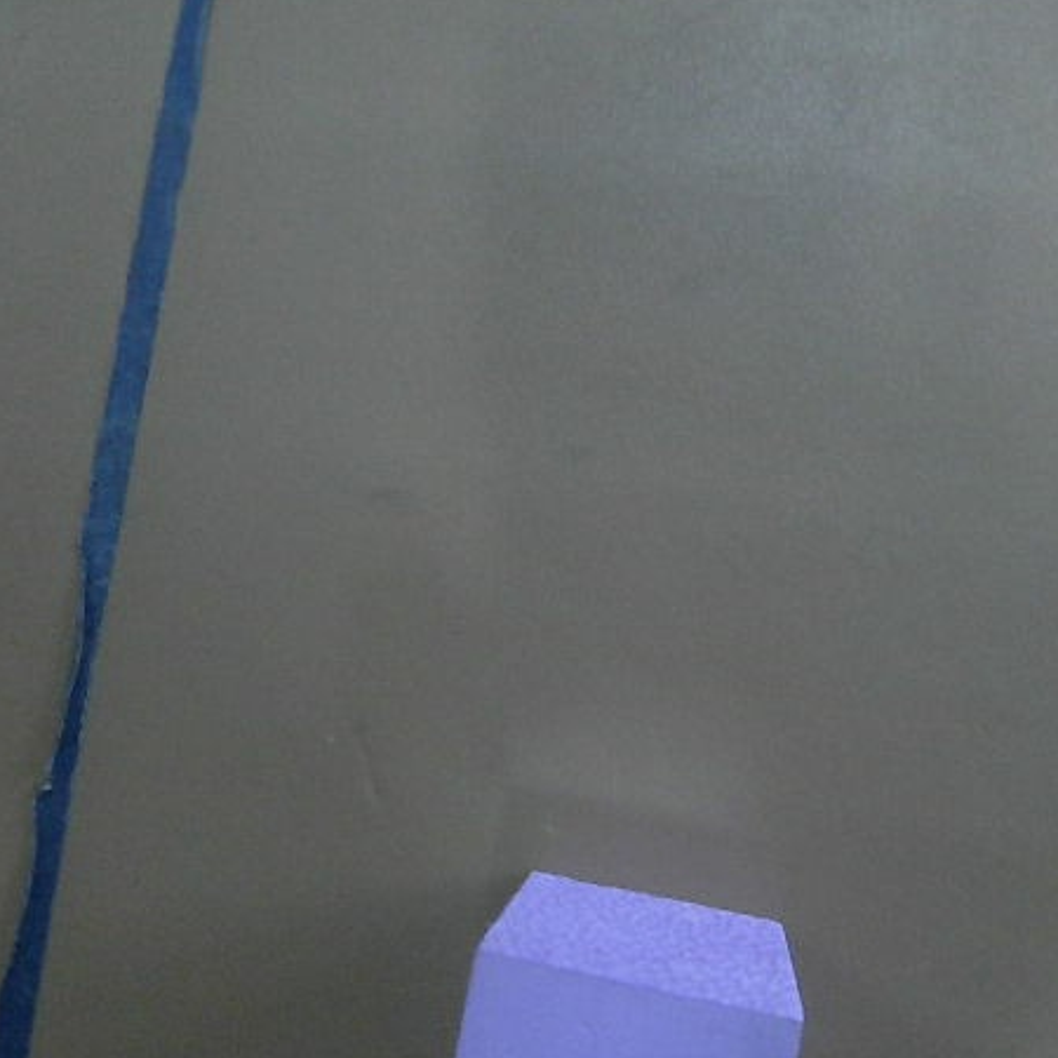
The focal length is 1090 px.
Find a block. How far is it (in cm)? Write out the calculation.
Pixel: (610, 990)
Edge pixels: (471, 983), (795, 983)
Span in pixels = 795 − 471 = 324 px
Physical span ≈ 6.2 cm
Distance from the camera = focal length × physical span ÷ span in pixels = 1090 × 6.2 ÷ 324 = 20.9 cm
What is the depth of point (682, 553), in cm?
26.1
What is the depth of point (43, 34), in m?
0.28
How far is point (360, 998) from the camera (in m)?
0.26
